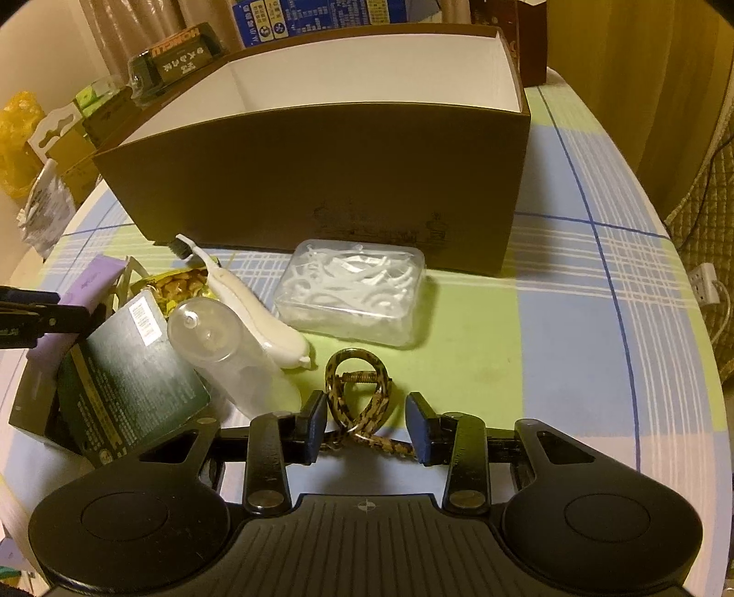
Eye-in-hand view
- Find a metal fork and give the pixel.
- I can't tell, because I don't see any metal fork.
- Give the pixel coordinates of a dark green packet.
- (129,368)
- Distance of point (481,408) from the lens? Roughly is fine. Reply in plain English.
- The camera's distance to point (481,408) comes out to 18 cm.
